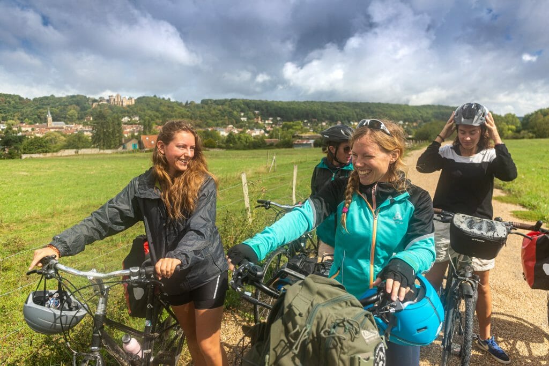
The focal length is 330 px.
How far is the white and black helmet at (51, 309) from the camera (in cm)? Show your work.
Opposite edges: (23, 312), (87, 312)
Actual size: about 36.8 cm
Size in pixels = 87 - 23 = 64 px
Depth = focal length * actual size / size in pixels = 330 * 36.8 / 64 = 189.7 cm
